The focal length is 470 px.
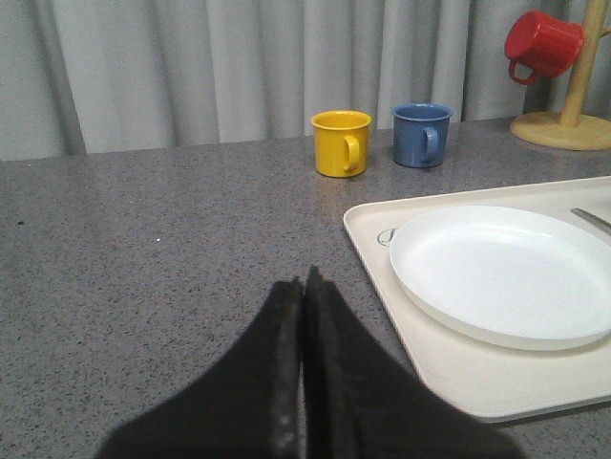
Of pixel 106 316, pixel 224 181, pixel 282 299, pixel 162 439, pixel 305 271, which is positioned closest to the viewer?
pixel 162 439

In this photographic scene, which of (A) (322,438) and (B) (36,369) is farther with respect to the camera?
(B) (36,369)

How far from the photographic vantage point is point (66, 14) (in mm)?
630

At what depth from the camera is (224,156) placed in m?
0.69

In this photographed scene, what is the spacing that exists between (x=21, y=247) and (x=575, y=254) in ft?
1.73

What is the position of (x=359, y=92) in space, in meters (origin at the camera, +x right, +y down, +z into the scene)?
(0.087, -0.189, 0.767)

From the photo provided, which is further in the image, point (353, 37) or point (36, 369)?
point (353, 37)

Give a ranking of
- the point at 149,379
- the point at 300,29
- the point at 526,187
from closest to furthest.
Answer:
the point at 149,379 → the point at 526,187 → the point at 300,29

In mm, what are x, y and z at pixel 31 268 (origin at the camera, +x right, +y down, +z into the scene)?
(-257, 56, 442)

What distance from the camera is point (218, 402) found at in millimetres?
67

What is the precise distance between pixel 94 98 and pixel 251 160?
0.24 meters

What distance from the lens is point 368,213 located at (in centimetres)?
50.3

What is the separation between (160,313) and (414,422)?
0.34 metres

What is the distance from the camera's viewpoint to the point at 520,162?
632 millimetres

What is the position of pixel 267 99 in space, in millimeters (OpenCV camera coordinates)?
(-61, -172, 743)

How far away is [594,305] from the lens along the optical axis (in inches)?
14.10

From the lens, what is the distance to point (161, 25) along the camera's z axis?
67.2cm

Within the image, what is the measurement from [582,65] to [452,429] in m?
0.75

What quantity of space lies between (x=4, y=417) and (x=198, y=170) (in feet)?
1.31

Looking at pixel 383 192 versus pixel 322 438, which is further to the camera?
pixel 383 192

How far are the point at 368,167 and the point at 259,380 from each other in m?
0.57

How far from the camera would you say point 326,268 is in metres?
0.42

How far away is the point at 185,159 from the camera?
689 mm
